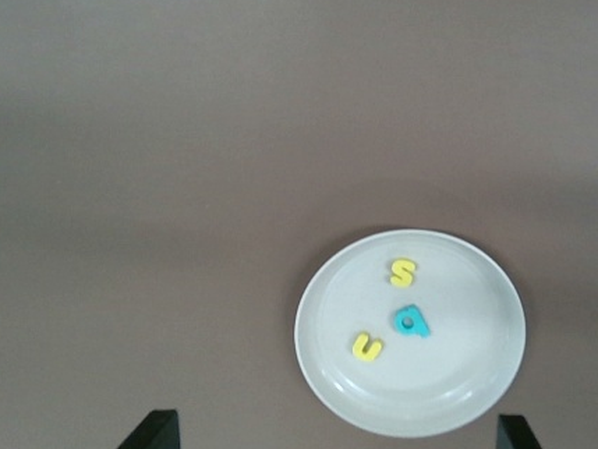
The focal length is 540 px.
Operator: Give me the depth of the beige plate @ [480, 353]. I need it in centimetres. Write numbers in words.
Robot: Forty-nine centimetres.
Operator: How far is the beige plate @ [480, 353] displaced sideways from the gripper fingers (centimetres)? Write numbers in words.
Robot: Right eleven centimetres.
